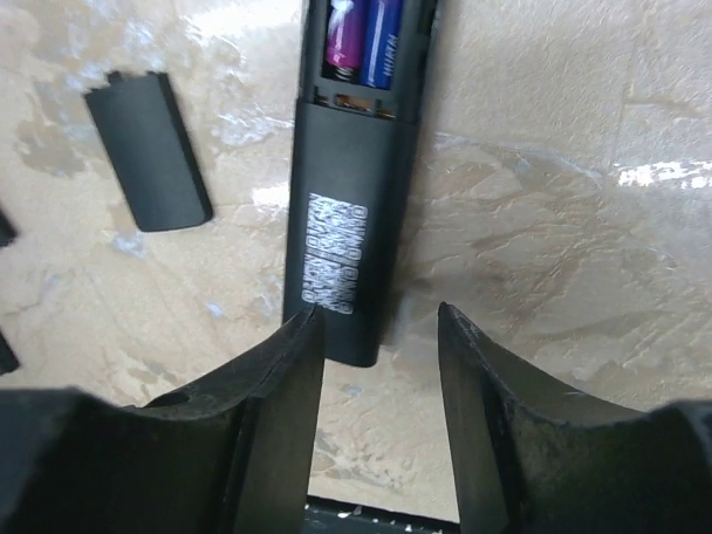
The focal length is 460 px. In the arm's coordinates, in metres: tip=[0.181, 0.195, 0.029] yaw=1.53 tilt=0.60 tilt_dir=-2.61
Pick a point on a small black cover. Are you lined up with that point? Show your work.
Small black cover: pixel (134, 111)
Where the gripper would land if lowered straight down: (390, 301)
Offset right in the image ~ -0.099 m
Offset up in the image ~ 0.060 m
Image right, in the arm's axes = (cos(yaw), sin(yaw)) = (cos(1.53), sin(1.53)) = (0.041, 0.999)
Image up, in the arm's axes = (-sin(yaw), cos(yaw)) = (-0.999, 0.041)
Move = offset right * image right + offset up * image up = -0.099 * (0.041, 0.999) + 0.060 * (-0.999, 0.041) = (-0.064, -0.096) m
Target = tip + move = (0.181, 0.195) + (-0.064, -0.096) = (0.117, 0.099) m
Distance to move = sqrt((-0.064)**2 + (-0.096)**2) = 0.115 m
Lined up (within 0.02 m)? 0.115 >= 0.02, so no
